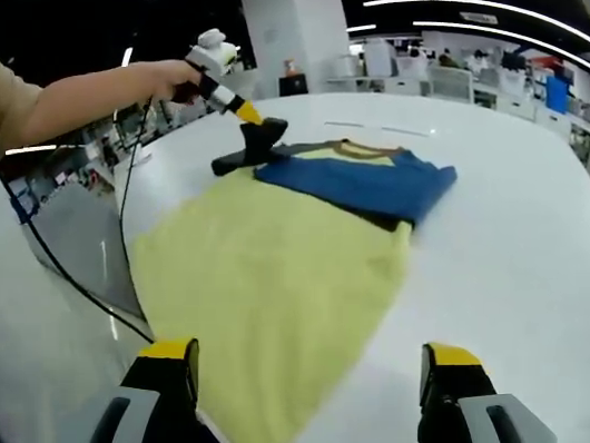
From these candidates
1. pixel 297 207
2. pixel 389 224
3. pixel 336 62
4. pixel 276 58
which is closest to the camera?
pixel 389 224

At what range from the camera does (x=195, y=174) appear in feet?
1.64

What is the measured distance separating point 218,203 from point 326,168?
171 millimetres

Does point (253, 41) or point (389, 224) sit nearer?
point (389, 224)

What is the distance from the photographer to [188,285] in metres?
0.22

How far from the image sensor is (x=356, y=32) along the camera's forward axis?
4.15 m

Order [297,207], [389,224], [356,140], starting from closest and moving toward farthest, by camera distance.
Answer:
[389,224] < [297,207] < [356,140]

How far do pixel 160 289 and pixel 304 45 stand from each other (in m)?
3.09

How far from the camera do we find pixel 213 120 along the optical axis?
4.071ft

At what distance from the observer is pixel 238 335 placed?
0.16m

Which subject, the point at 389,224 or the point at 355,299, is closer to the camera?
the point at 355,299

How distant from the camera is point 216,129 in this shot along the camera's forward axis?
939 mm

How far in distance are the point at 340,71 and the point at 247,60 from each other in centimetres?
173.5

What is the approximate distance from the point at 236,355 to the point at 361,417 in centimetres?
9.8

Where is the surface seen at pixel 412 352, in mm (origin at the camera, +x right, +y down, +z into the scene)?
(76, 85, 123)

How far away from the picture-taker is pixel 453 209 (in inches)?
8.76

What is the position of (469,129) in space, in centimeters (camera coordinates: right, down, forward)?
(41.3, -22.7, 42.1)

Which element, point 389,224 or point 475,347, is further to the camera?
point 389,224

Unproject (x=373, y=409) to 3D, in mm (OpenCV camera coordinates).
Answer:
(46, 110, 100)

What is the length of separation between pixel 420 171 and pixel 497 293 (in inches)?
7.90

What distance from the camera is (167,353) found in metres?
0.08

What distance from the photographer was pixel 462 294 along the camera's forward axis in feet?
0.47

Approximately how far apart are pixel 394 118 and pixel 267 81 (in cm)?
318.2
